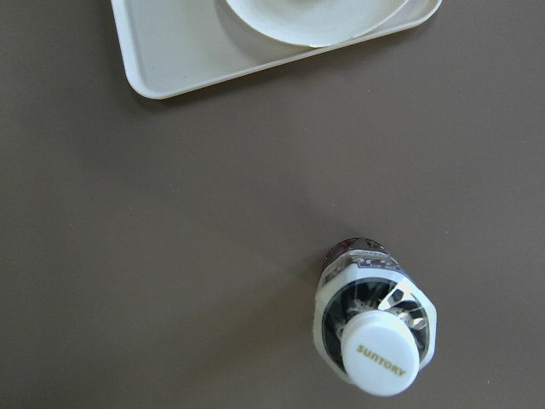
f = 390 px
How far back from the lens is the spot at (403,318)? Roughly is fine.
7 in
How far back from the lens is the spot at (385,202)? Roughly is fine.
14 in
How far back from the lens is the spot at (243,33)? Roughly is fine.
15 in
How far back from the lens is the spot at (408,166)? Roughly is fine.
14 in
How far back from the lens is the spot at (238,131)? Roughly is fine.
15 in
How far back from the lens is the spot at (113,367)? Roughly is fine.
16 in
